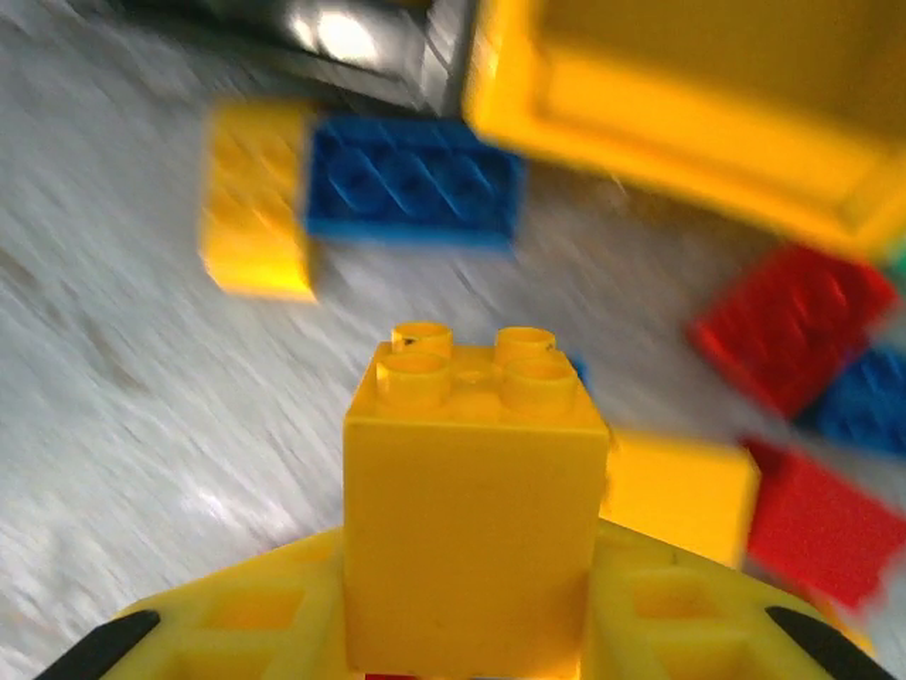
Operator: Using the yellow brick located at (684, 492) as the origin, is the yellow bin located at (759, 109) up or down along the image's vertical axis?
Robot: up
Operator: Which is it in the photo: is the yellow lego located at (476, 446) up or down from the yellow bin located at (759, 109)?
Robot: down
Operator: To reach the blue lego located at (391, 180), which way would the yellow bin located at (759, 109) need to slide across the image, right or left?
Robot: left
Operator: quick one: does the yellow brick located at (684, 492) move right or left to get to the yellow lego located at (476, 446)?
Robot: left
Operator: To get the blue lego located at (391, 180) onto the yellow lego located at (476, 446), is the required image direction down or up?
Robot: down
Operator: The yellow lego located at (476, 446) is the goal; which way does the blue lego located at (391, 180) move relative to the camera: farther or closer?
Robot: closer
